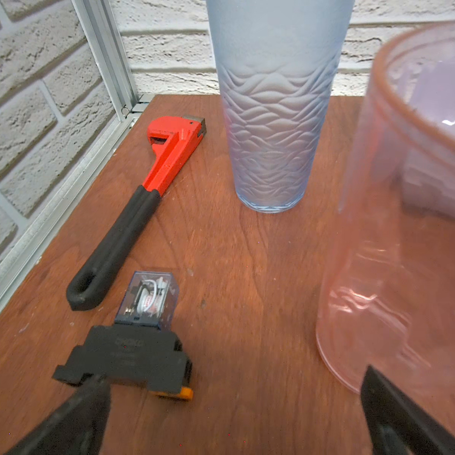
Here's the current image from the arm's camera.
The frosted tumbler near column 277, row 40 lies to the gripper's right.
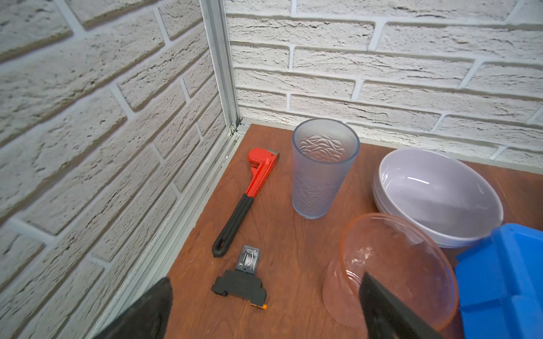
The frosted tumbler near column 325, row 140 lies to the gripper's right.
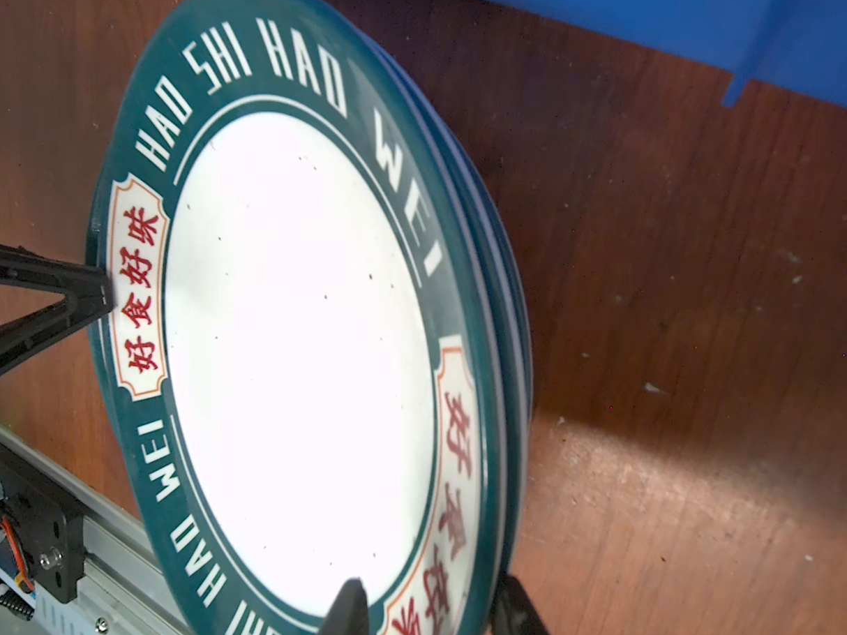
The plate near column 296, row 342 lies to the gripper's left.
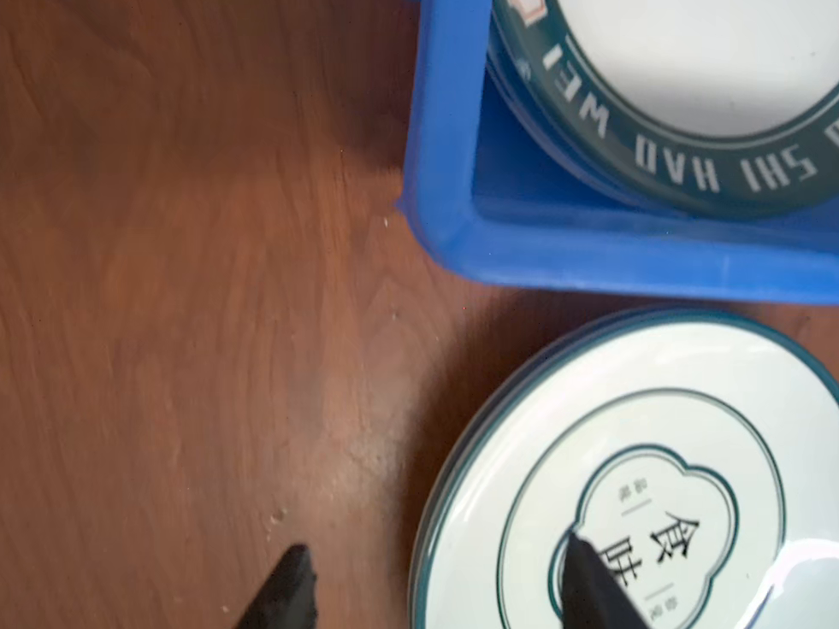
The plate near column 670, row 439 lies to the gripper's right.
